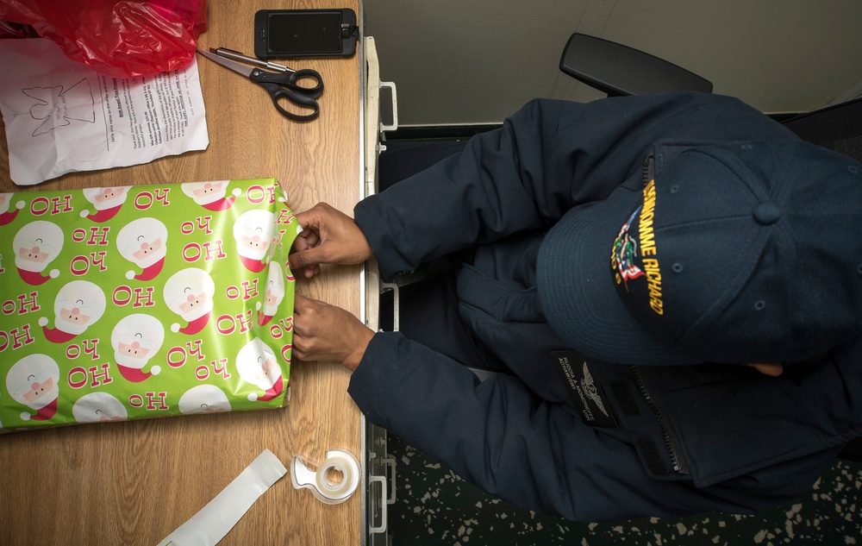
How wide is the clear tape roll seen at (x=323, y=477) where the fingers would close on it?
About 6.5 centimeters, judging by the image.
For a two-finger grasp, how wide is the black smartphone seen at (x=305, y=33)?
It's about 6.3 centimeters across.
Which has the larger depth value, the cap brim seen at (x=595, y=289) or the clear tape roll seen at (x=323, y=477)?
The clear tape roll is farther.
